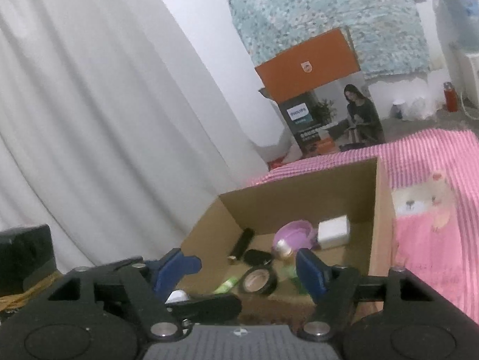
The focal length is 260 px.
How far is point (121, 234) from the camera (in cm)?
116.8
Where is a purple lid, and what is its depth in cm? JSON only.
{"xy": [295, 234], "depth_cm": 43.5}
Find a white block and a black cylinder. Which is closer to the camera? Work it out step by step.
White block: at (333, 231), depth: about 36.6 cm
Black cylinder: at (243, 246), depth: about 48.5 cm
Depths: 36.6 < 48.5
Closer to the camera: white block
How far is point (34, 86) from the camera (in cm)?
84.9
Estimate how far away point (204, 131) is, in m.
1.603
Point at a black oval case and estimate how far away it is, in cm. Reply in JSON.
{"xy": [257, 257], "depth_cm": 43.7}
